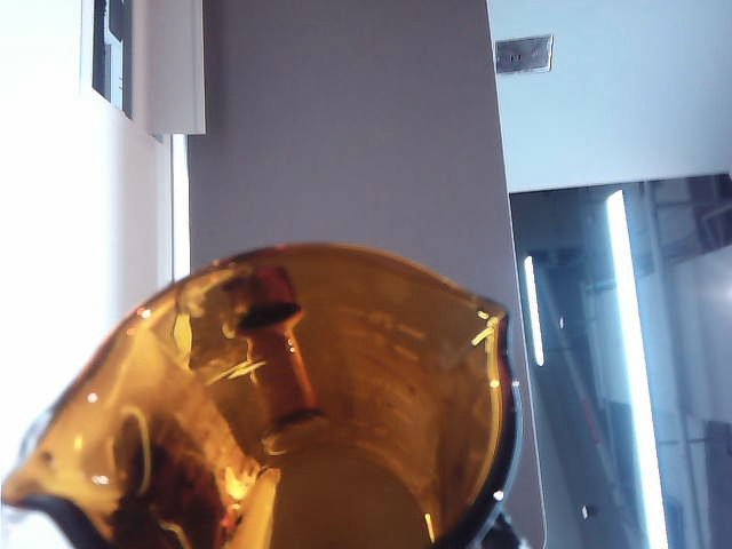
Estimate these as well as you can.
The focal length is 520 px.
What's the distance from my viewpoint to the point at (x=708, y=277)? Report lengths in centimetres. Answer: Maybe 301 cm.
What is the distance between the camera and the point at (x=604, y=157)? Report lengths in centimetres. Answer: Maybe 190 cm.
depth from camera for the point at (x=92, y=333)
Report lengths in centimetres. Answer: About 38 cm.
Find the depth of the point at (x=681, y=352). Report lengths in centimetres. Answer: About 318 cm.
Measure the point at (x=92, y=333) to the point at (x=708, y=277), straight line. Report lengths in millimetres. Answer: Roughly 3392 mm.
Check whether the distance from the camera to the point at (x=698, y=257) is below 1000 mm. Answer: No.
